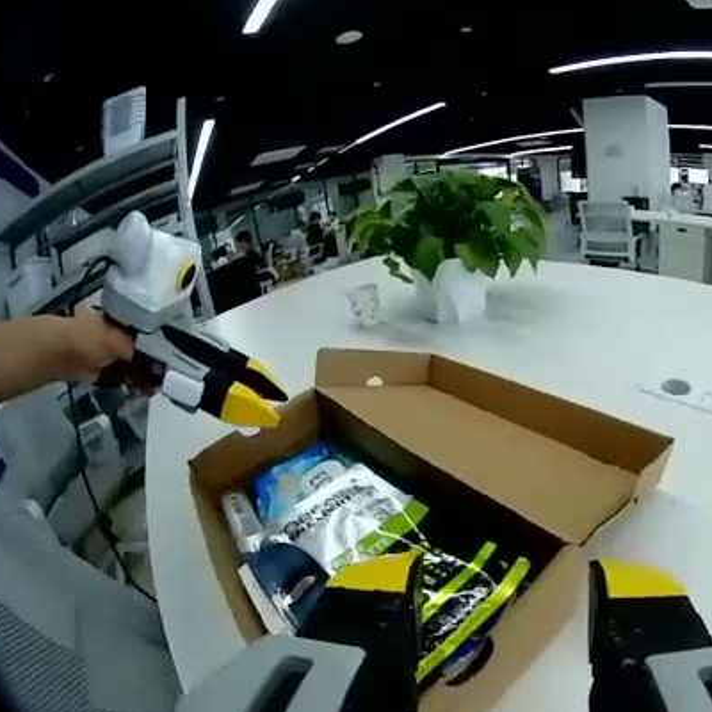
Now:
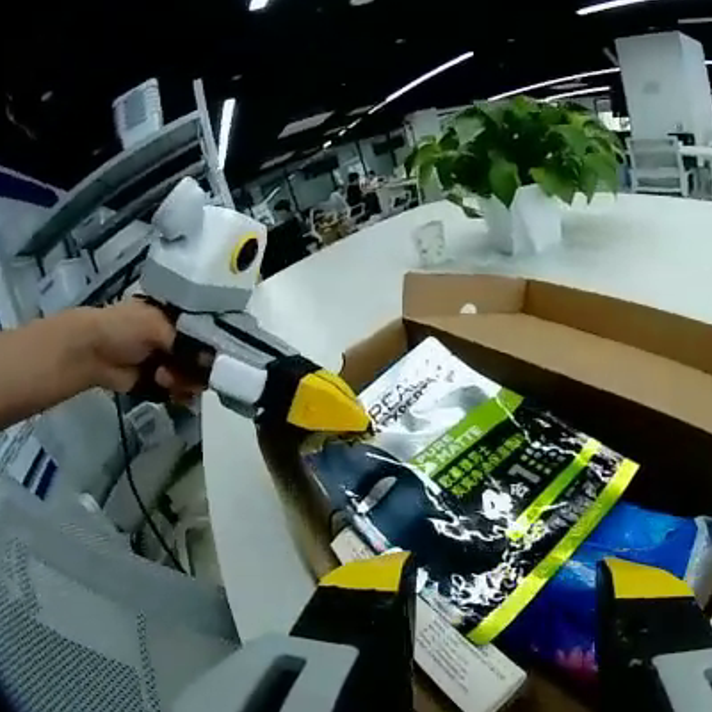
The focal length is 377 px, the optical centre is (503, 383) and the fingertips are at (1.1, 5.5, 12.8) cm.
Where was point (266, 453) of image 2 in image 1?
[194, 489]
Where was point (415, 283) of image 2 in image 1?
[327, 358]
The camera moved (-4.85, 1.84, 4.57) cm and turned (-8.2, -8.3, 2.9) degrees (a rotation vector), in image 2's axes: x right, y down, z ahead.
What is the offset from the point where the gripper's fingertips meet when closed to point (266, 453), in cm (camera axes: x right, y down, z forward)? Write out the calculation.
In image 1: (194, 489)
Lens distortion: too large to triangulate
Depth by eye ≈ 20.6 cm
Right of the camera ≈ -15.4 cm
Down from the camera ≈ 4.5 cm
From the fingertips = (right, down, depth) - fingertips = (-15.4, 4.5, 20.6) - (1.1, 5.5, 12.8) = (-16.5, -1.0, 7.8) cm
If I closed now, would that point be between the fingertips? no
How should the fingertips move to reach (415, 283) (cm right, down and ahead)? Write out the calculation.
In image 1: (327, 358)
Lens distortion: too large to triangulate
Depth by eye ≈ 31.4 cm
Right of the camera ≈ -7.7 cm
Down from the camera ≈ -8.7 cm
From the fingertips = (right, down, depth) - fingertips = (-7.7, -8.7, 31.4) - (1.1, 5.5, 12.8) = (-8.8, -14.2, 18.6) cm
If I closed now, would that point be between the fingertips? no
